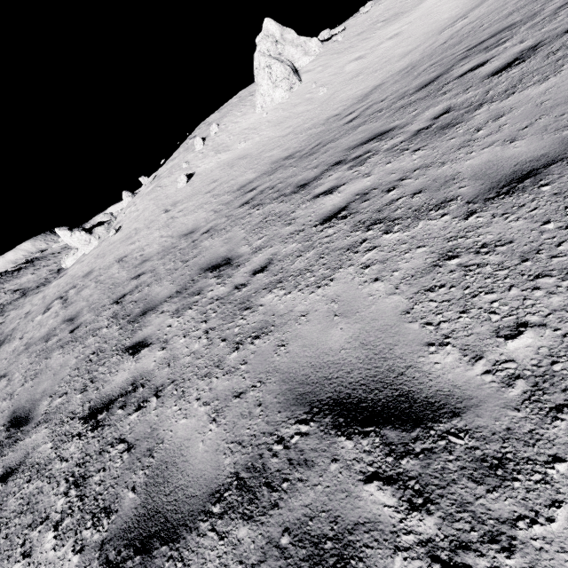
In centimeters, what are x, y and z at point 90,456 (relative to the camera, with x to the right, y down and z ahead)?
(-202, 180, 297)

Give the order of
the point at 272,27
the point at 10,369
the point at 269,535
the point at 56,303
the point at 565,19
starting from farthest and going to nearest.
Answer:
the point at 272,27, the point at 56,303, the point at 10,369, the point at 565,19, the point at 269,535

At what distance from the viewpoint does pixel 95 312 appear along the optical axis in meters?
7.28

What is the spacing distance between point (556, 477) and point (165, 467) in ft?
8.12

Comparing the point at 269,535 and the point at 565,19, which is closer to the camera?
the point at 269,535

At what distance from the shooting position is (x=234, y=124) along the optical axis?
1616 centimetres

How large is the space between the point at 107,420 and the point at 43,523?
96cm

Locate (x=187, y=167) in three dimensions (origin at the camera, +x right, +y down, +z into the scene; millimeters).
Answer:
(-5441, -6594, 16047)

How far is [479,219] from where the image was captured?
246 centimetres

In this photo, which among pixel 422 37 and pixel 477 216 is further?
pixel 422 37

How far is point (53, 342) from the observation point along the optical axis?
23.6 feet

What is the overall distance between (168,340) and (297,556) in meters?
3.26

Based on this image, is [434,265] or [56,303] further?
[56,303]

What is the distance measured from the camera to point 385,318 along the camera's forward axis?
7.35 feet

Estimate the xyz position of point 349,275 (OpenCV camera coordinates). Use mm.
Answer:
(672, -87, 2926)

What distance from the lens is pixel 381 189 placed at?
4051 millimetres

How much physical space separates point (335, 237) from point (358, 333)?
1.78 m

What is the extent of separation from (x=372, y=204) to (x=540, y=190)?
1.80 meters

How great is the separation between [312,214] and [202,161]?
1294 centimetres

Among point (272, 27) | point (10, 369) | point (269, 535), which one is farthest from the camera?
point (272, 27)

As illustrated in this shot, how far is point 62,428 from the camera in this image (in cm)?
375

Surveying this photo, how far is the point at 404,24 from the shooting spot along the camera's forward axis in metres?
13.2

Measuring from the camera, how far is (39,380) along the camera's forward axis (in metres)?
5.59
